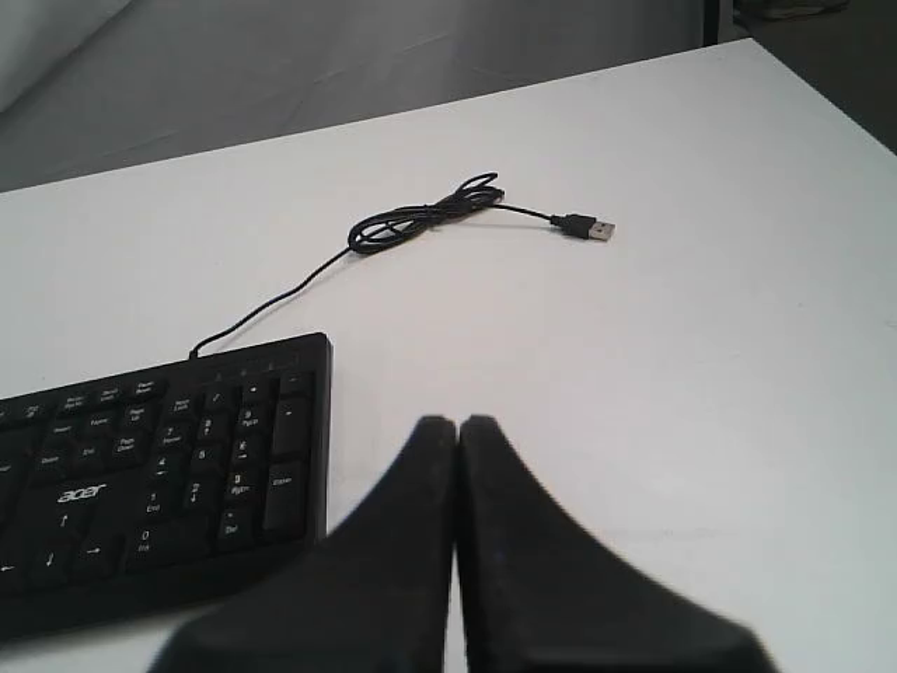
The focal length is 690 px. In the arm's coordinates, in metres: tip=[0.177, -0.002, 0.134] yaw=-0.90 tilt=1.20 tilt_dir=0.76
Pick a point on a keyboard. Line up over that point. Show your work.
Keyboard: at (160, 487)
Going straight down, the gripper lands: below the picture
Gap right in the picture: about -0.158 m
Gap up in the picture: about 0.110 m
Picture right, in the arm's axes = (cos(yaw), sin(yaw)) = (cos(-0.90), sin(-0.90)) = (0.622, -0.783)
Picture up, in the arm's axes = (-sin(yaw), cos(yaw)) = (0.783, 0.622)
Move = gap right * picture right + gap up * picture up = -0.158 * (0.622, -0.783) + 0.110 * (0.783, 0.622) = (-0.012, 0.192) m
Target = tip + move = (0.177, -0.002) + (-0.012, 0.192) = (0.165, 0.190) m
Distance to move = sqrt((-0.012)^2 + 0.192^2) = 0.192 m
Lined up before moving (within 0.02 m)? 0.192 >= 0.02, so no
